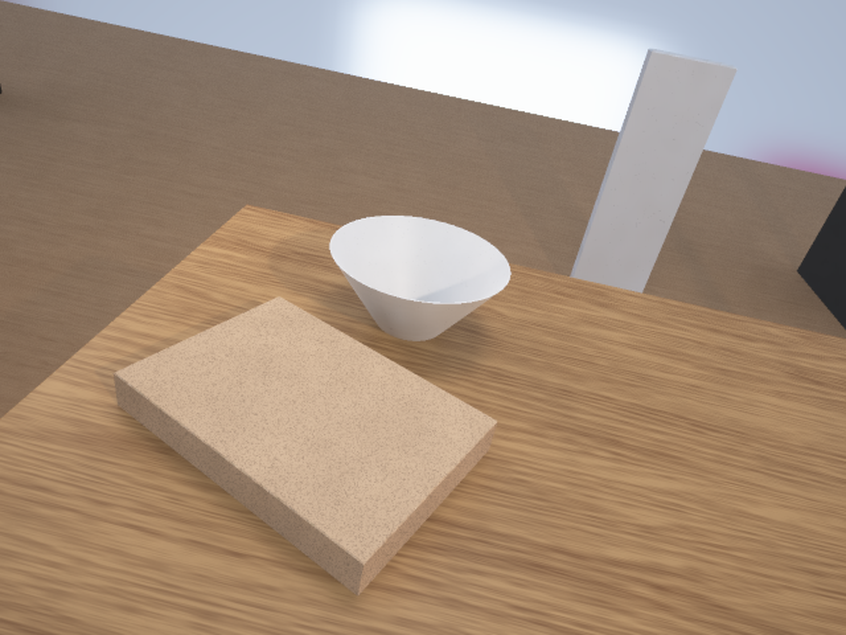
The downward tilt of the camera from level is 32 degrees.
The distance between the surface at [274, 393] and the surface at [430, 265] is 0.244m.
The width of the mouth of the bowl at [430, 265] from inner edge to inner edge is 0.162m.
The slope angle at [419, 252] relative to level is 56 degrees.
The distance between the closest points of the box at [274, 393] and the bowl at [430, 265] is 0.036m.
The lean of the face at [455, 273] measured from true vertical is 34 degrees.
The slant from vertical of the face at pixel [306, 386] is 90 degrees.
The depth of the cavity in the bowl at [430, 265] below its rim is 0.070m.
